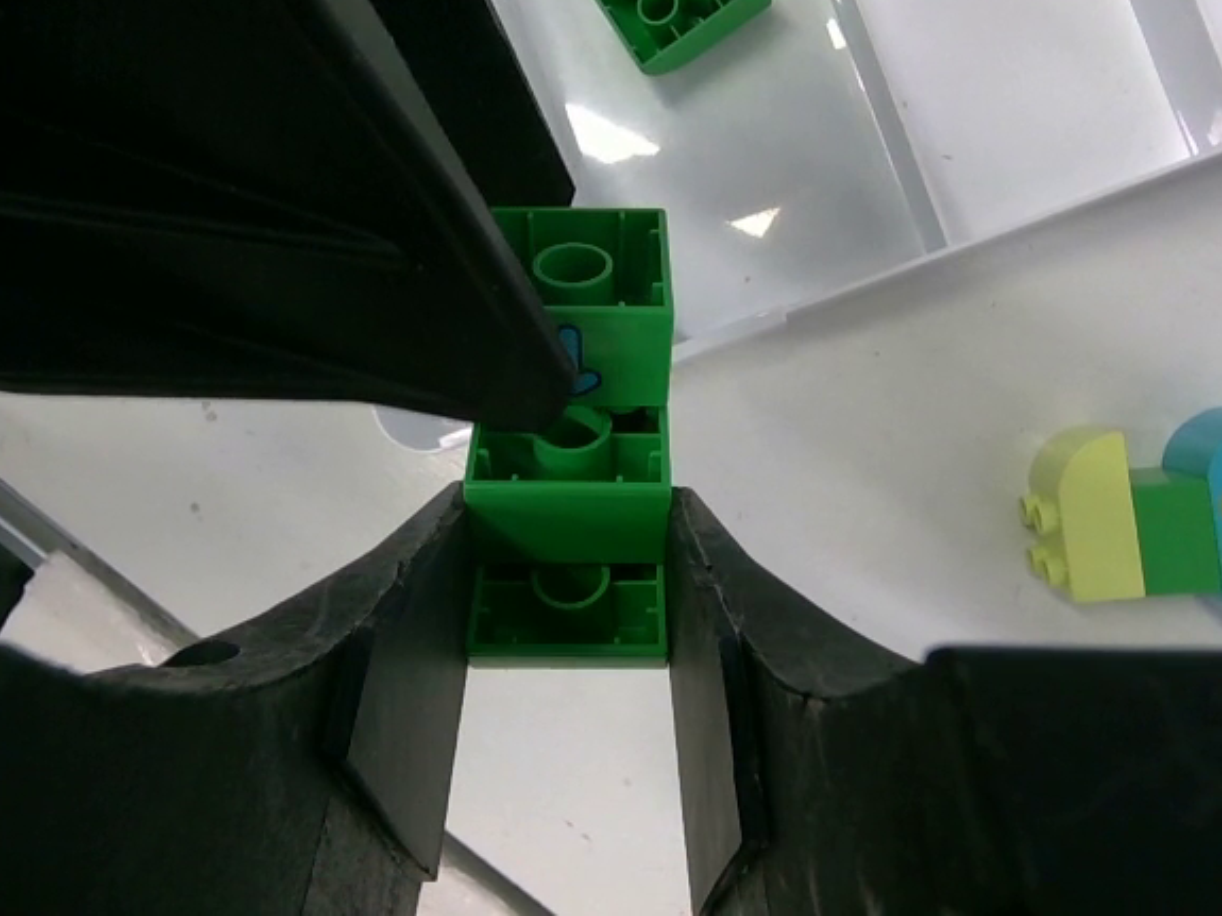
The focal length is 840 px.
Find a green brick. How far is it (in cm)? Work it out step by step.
Pixel: (1172, 502)
Endpoints: (1167, 472), (1184, 592)
Apparent size = sqrt((1184 - 1167)^2 + (592 - 472)^2) = 121 px
Physical size ≈ 3.4 cm
Distance from the camera = focal length * physical size / apparent size = 840 * 3.4 / 121 = 23.6 cm
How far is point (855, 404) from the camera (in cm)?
28.0
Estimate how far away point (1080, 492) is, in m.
0.24
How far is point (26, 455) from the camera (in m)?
0.36
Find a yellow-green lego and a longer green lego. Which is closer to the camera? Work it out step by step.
Yellow-green lego: at (1078, 502), depth ≈ 23.7 cm
Longer green lego: at (568, 502), depth ≈ 13.0 cm
Comparison: 13.0 < 23.7
Answer: longer green lego
